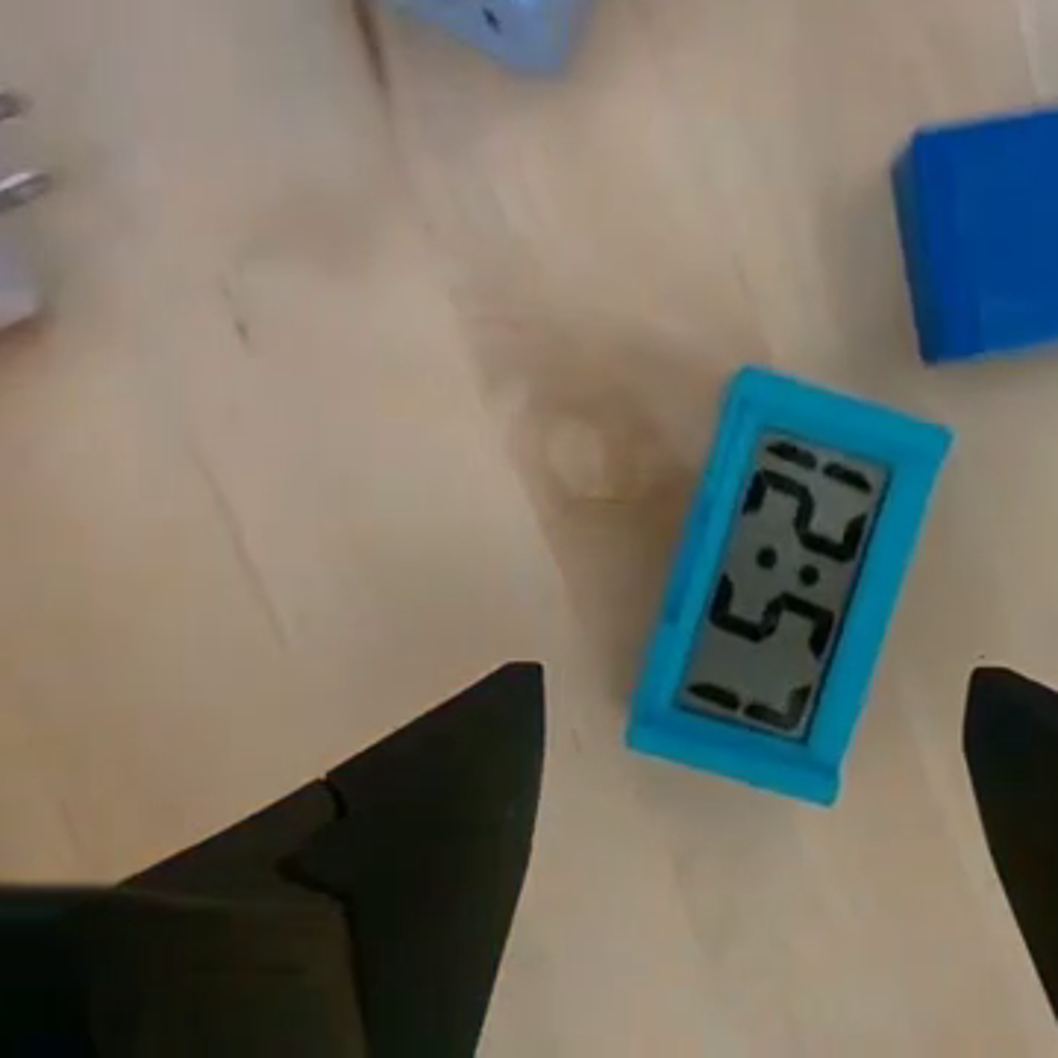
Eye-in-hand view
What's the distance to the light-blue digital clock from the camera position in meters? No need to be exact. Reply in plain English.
The light-blue digital clock sits 0.15 m from the camera.
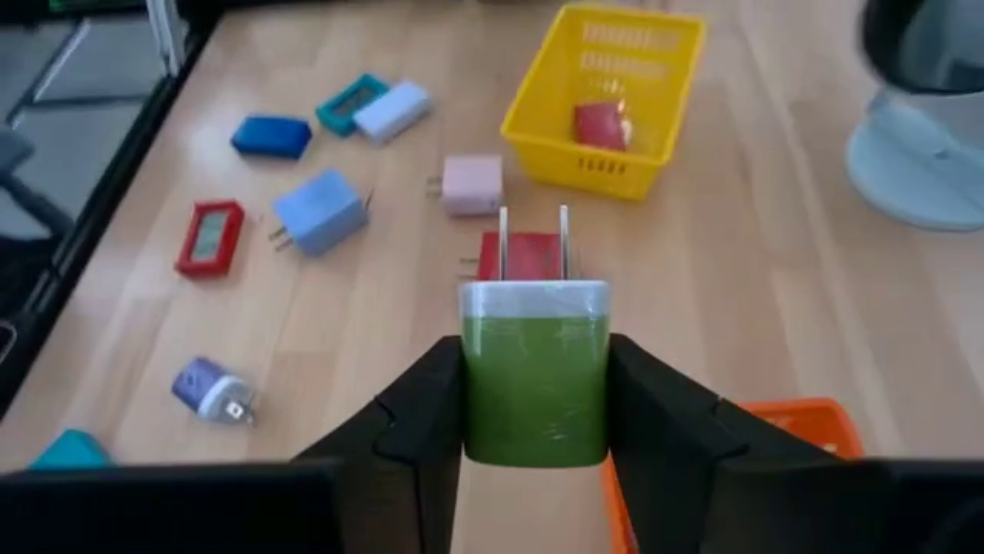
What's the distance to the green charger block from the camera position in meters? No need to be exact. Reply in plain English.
The green charger block sits 0.09 m from the camera.
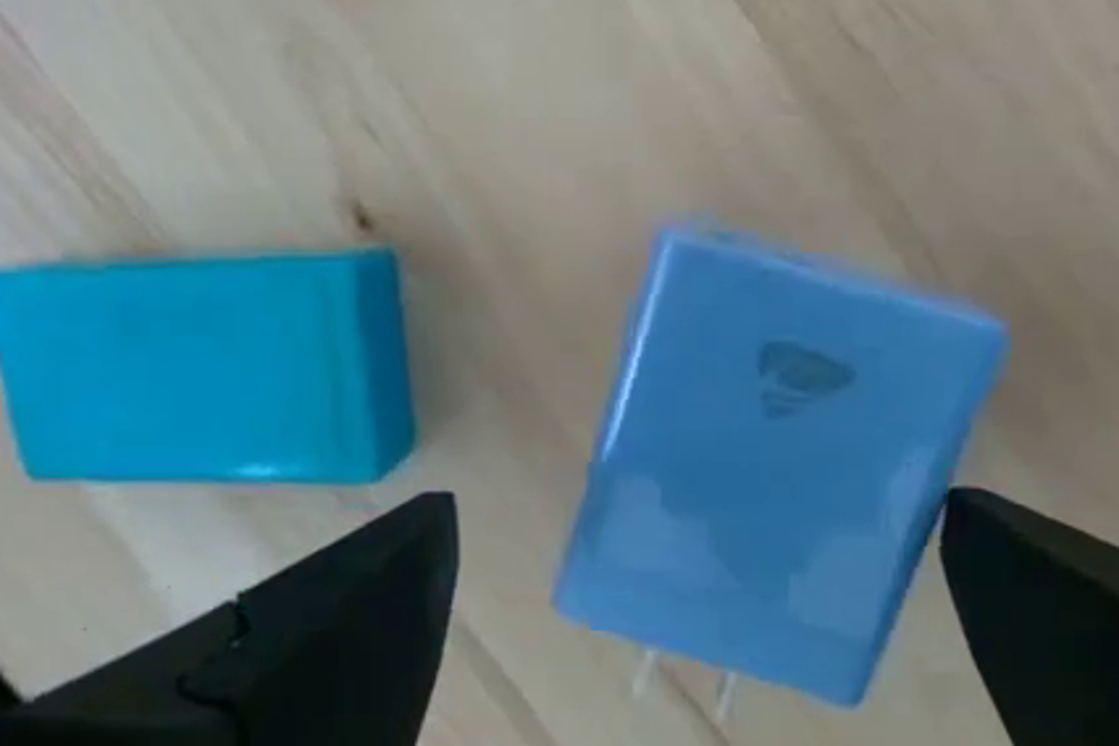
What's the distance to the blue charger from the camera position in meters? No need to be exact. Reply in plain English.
The blue charger sits 0.10 m from the camera.
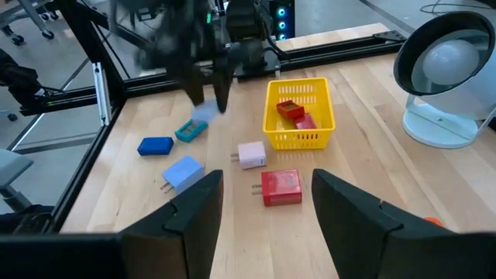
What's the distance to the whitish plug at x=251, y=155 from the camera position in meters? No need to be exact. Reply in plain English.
The whitish plug at x=251, y=155 sits 0.41 m from the camera.
